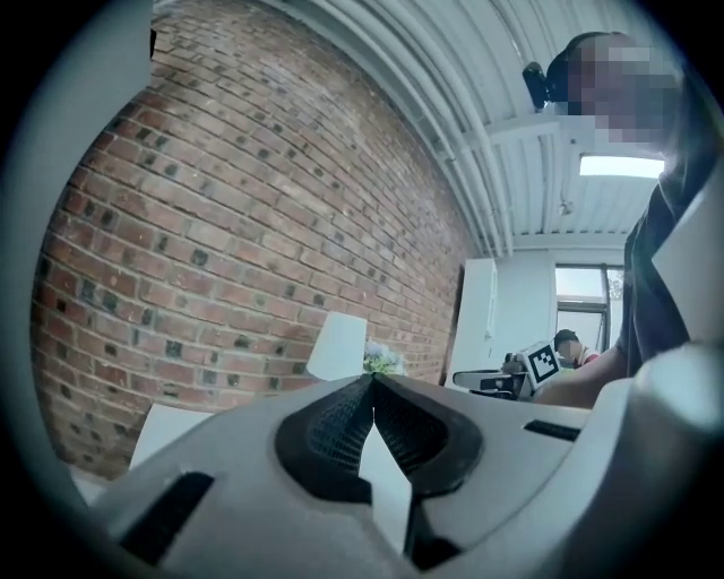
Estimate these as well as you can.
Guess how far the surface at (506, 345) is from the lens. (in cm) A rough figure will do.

It's about 176 cm away.

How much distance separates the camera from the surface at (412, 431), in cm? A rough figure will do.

It's 7 cm away.

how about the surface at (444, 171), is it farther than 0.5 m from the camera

Yes

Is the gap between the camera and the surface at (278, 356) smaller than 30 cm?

No

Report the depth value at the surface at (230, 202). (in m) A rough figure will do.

Somewhere near 0.35 m.

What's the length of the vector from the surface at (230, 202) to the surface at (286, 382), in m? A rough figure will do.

My estimate is 0.55 m.

